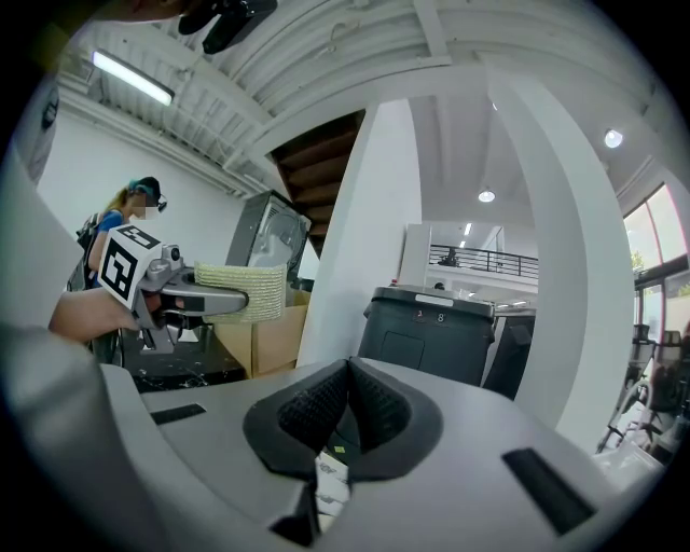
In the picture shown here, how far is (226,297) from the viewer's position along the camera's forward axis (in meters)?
0.170

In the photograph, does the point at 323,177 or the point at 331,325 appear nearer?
the point at 331,325

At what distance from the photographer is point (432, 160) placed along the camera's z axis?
10.709ft

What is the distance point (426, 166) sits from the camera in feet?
11.548

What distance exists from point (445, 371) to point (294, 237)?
1.644 meters

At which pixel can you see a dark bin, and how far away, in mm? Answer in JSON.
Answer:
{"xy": [431, 330], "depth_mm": 575}

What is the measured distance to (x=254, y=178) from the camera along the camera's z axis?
221.6 cm

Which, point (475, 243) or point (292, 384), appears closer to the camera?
point (292, 384)

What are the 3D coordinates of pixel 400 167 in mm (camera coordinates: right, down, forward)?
(542, -1131, 1443)

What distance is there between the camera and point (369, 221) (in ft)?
3.197

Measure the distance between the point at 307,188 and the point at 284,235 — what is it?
3.361 feet

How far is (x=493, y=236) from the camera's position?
166.70 inches

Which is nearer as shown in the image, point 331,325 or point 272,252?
point 331,325

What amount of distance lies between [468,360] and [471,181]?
5.049 meters

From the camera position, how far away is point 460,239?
478.5 cm

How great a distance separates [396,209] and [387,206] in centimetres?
25.9

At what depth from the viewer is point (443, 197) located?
13.960 feet

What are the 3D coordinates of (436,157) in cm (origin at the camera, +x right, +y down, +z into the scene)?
(216.0, -293.2, 316.4)
